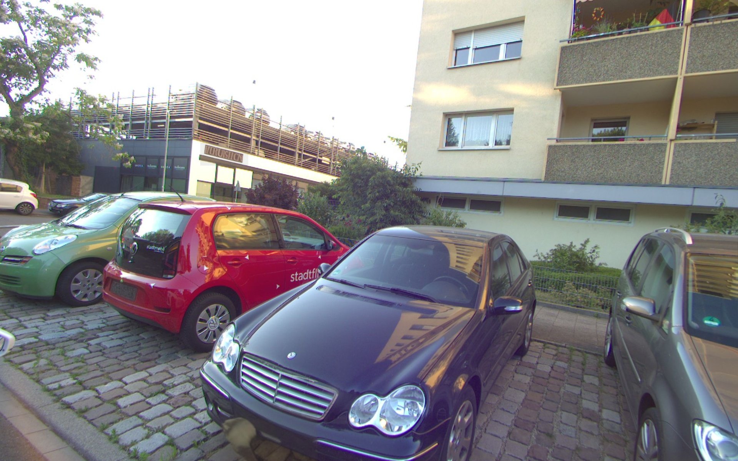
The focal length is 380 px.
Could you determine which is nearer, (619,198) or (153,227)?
(153,227)

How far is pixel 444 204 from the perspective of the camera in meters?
13.4

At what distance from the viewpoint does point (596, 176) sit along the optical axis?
1039 cm

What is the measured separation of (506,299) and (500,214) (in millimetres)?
9980

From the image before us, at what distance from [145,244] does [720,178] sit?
11.9 m

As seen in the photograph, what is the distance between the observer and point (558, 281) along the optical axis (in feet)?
27.8

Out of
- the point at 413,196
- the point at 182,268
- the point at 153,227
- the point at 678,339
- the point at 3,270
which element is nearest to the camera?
the point at 678,339

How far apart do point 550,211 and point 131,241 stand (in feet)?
35.8

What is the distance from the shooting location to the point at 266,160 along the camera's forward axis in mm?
33337

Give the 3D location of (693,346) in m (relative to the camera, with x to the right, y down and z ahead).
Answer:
(1.79, 0.56, 2.10)

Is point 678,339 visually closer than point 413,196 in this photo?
Yes

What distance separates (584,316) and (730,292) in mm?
3218

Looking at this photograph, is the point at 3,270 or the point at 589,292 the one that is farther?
the point at 589,292

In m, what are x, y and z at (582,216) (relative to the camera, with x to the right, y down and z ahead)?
(6.14, -0.67, 11.02)

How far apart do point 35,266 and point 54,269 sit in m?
0.19

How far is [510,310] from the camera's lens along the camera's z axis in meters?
2.86

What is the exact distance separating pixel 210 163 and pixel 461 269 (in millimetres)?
28357

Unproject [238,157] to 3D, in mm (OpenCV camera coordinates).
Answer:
(-10779, -6550, 30946)

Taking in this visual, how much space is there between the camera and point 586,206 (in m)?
10.9

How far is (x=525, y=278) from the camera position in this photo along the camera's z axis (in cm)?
402

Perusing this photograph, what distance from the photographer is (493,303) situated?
2.83 m

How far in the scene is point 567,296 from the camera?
25.6ft

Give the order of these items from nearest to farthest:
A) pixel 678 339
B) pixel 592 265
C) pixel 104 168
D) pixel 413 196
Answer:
1. pixel 678 339
2. pixel 592 265
3. pixel 413 196
4. pixel 104 168
